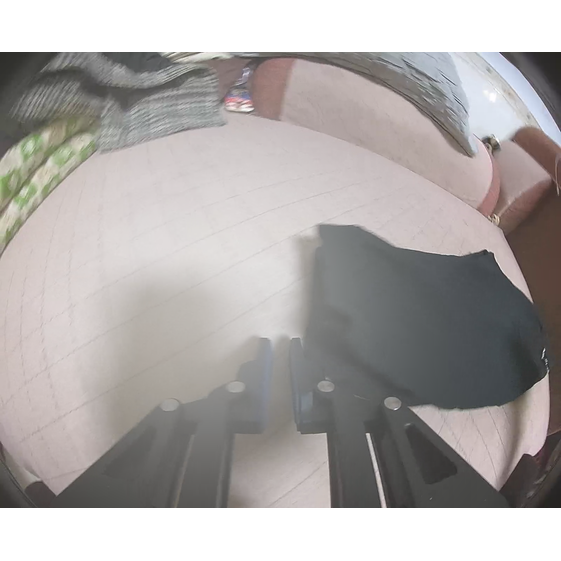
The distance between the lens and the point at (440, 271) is 19.9 cm.
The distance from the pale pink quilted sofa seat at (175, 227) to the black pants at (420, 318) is 22.9 cm.
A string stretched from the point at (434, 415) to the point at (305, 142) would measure 42.1 cm.
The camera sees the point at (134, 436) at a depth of 4.6 cm.
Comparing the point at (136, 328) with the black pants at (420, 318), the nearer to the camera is the point at (136, 328).
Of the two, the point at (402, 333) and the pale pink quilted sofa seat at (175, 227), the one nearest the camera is the point at (402, 333).
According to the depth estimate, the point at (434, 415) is 12.2 cm from the camera.
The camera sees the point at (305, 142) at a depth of 31.7 cm.
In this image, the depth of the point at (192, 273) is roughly 15.0 cm.
